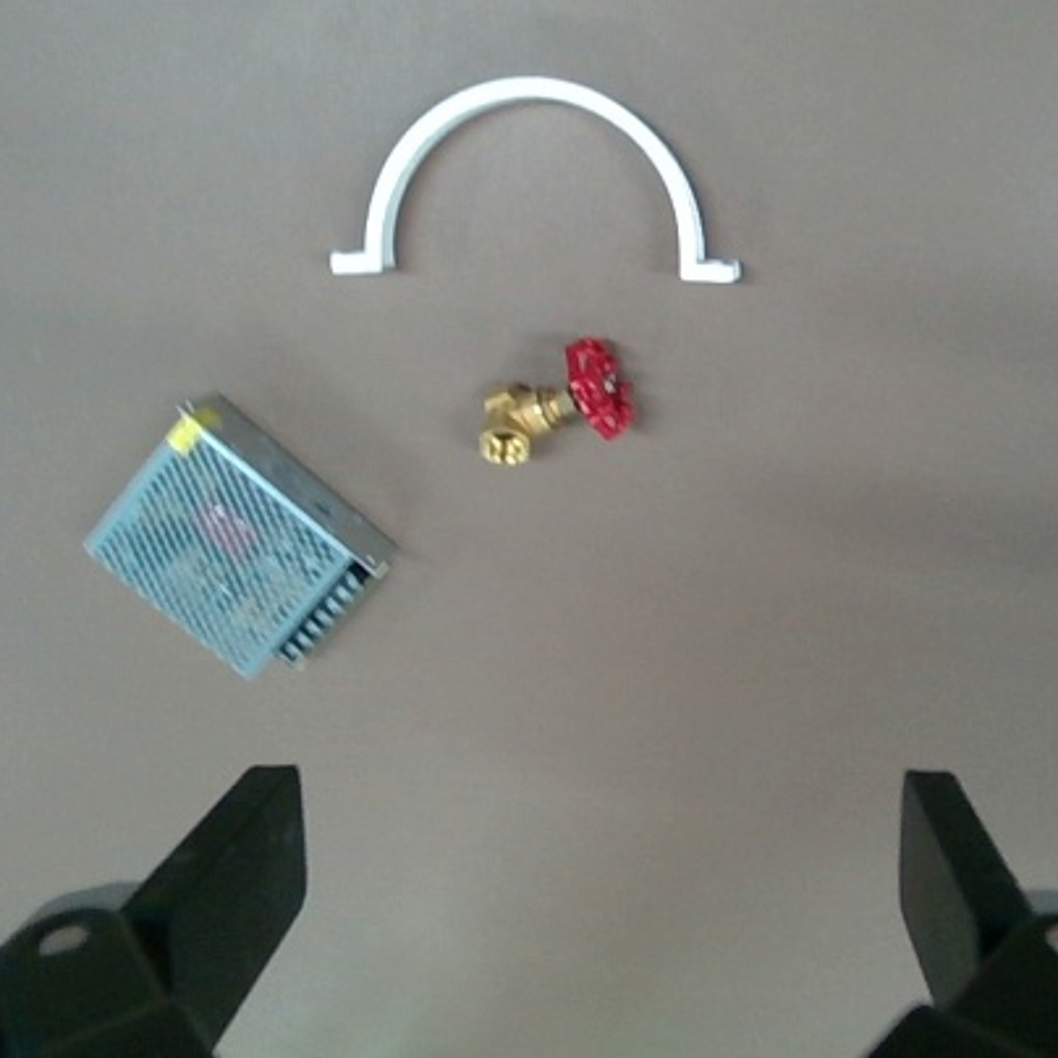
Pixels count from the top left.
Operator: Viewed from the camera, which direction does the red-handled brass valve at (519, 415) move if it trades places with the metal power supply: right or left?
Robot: left
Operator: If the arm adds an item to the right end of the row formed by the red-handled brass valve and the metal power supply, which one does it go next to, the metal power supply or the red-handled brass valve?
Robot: the red-handled brass valve
